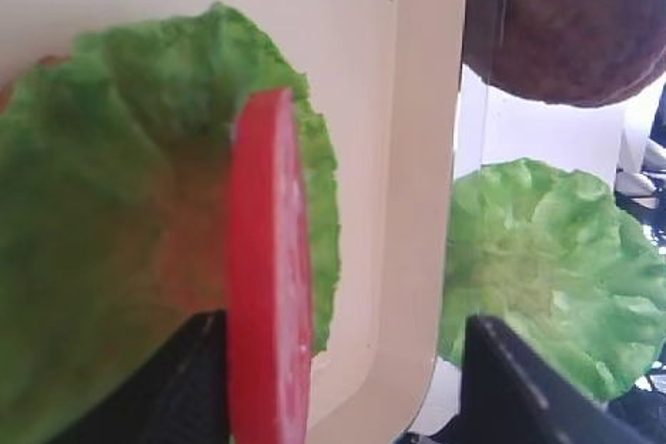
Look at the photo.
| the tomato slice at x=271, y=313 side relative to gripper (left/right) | Left |
